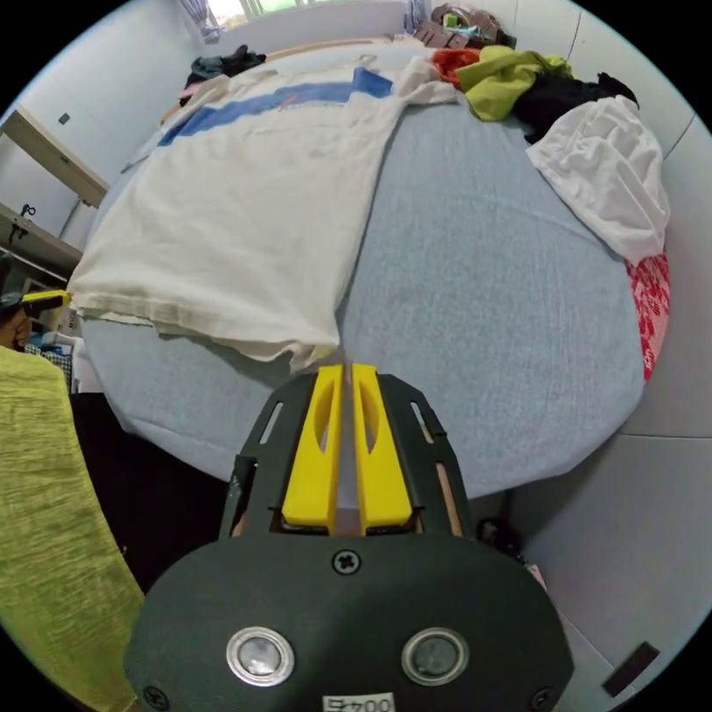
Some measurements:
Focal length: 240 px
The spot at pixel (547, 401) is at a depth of 268 millimetres.
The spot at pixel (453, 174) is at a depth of 355 millimetres.
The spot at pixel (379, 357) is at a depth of 297 millimetres.
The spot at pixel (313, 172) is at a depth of 373 millimetres.
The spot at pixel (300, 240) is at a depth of 342 millimetres.
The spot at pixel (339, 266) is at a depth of 327 millimetres.
